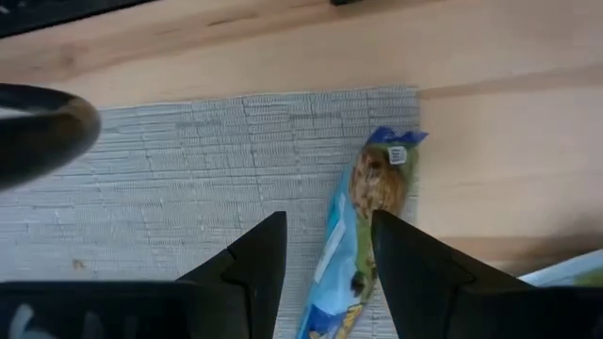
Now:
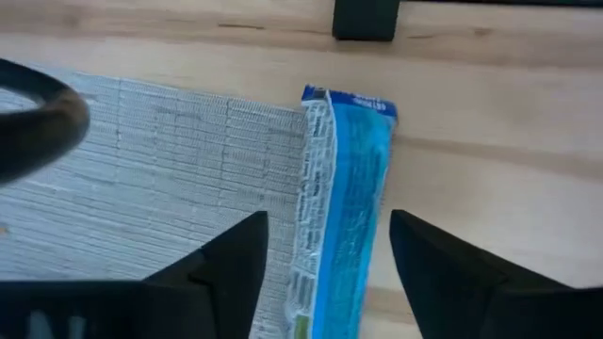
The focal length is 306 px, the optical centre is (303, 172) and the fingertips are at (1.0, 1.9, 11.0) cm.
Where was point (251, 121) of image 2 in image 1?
[270, 114]
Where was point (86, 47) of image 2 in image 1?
[91, 83]
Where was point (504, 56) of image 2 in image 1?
out of view
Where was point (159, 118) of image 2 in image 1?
[181, 133]
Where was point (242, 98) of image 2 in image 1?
[255, 93]
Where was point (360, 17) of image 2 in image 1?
out of view
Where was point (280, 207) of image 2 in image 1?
[319, 187]
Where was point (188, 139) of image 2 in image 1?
[215, 146]
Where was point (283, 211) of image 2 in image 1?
[323, 190]
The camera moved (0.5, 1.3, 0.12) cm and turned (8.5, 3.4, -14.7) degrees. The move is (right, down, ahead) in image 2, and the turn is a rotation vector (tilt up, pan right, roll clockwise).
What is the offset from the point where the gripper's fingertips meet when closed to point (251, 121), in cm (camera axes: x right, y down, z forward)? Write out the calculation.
Same point in image 1: (270, 114)
Lens distortion: small
With the camera's turn undone = (270, 114) rotated by (-8.5, -3.4, 14.7) degrees = (262, 151)
Parallax in y = 151 − 121 = 30 px
Pixels from centre = 151 − 172 = -21 px
Depth = (focal length × move down − pixels from centre × move ahead) / parallax = (306 × 1.3 − (-21) × 0.12) / 30 = (397.8 − (-2.52)) / 30 = 400.32 / 30 = 13.3 cm
Right of the camera = (x − centre x) × depth / focal length = (251 − 303) × 13.3 / 306 = -2.3 cm
Down from the camera = (y − centre y) × depth / focal length = (121 − 172) × 13.3 / 306 = -2.2 cm
From the fingertips = (right, down, depth) − fingertips = (-2.3, -2.2, 13.3) − (1.0, 1.9, 11.0) = (-3.3, -4.1, 2.3) cm
If I closed now, would that point be between the fingertips? no
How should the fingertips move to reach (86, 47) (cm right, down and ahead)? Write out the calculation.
Same point in image 1: (91, 83)
Lens distortion: small
With the camera's turn undone = (91, 83) rotated by (-8.5, -3.4, 14.7) degrees = (98, 75)
Parallax in y = 75 − 47 = 28 px
Pixels from centre = 75 − 172 = -97 px
Depth = (focal length × move down − pixels from centre × move ahead) / parallax = (306 × 1.3 − (-97) × 0.12) / 28 = (397.8 − (-11.64)) / 28 = 409.44 / 28 = 14.6 cm
Right of the camera ≈ -10.5 cm
Down from the camera ≈ -6.0 cm
From the fingertips = (right, down, depth) − fingertips = (-10.5, -6.0, 14.6) − (1.0, 1.9, 11.0) = (-11.5, -7.9, 3.6) cm
If I closed now, would that point be between the fingertips? no
